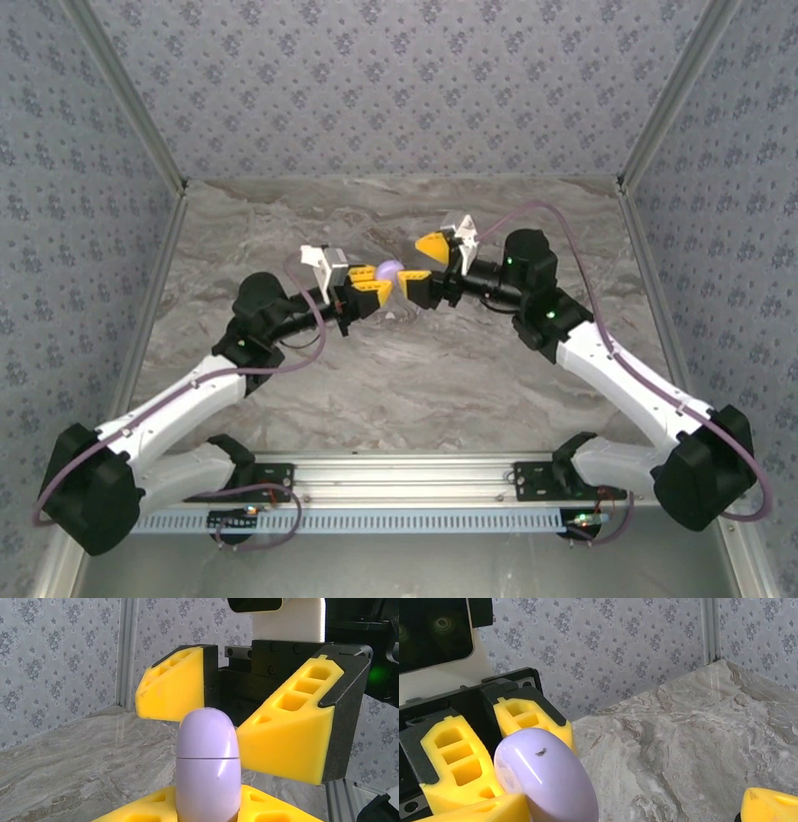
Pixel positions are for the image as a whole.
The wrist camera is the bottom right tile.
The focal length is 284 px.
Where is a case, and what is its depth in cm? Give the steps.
Location: (548, 791)
Edge pixels: (528, 801), (584, 769)
Apparent span = √((584 - 528)² + (801 - 769)²) = 64 px
Physical span ≈ 2.0 cm
Distance from the camera = focal length × physical span / apparent span = 284 × 2.0 / 64 = 8.9 cm
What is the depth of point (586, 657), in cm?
73.0
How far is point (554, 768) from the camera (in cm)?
9.2
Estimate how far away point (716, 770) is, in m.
0.496
